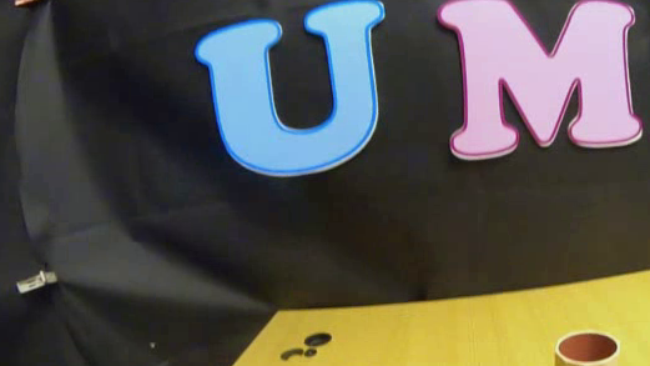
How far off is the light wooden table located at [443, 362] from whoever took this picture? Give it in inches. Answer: Estimated at 20.9in.
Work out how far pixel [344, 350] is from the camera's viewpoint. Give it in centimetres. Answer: It's 63.3cm away.
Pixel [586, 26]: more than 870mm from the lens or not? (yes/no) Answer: No.
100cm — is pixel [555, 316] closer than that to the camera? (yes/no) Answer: Yes.
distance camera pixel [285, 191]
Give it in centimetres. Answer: Pixel [285, 191] sits about 73.3cm away.
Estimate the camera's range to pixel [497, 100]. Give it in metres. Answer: 0.612m, roughly.
